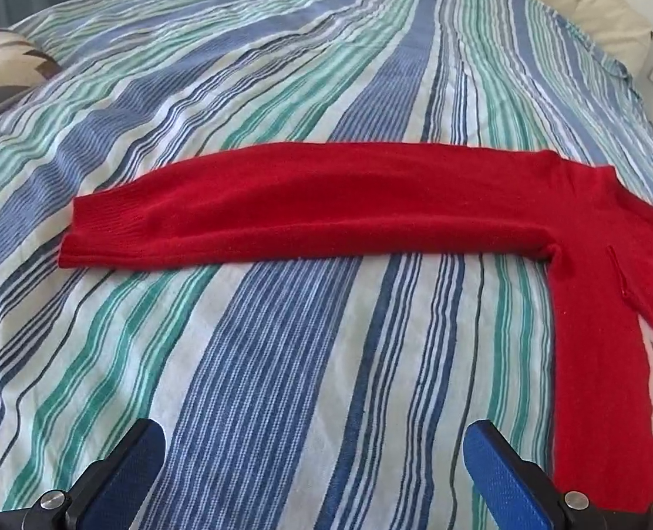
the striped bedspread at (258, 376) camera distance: 14.6 centimetres
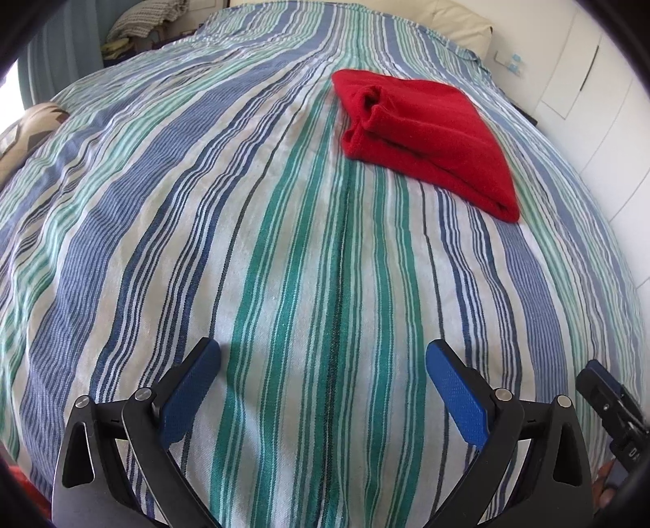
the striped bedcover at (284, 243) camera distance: 13.4 centimetres
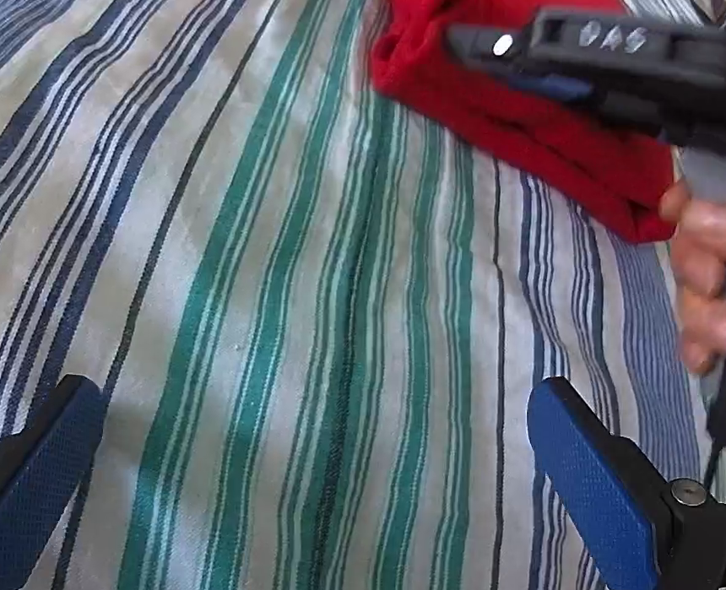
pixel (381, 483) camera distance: 13.7 centimetres
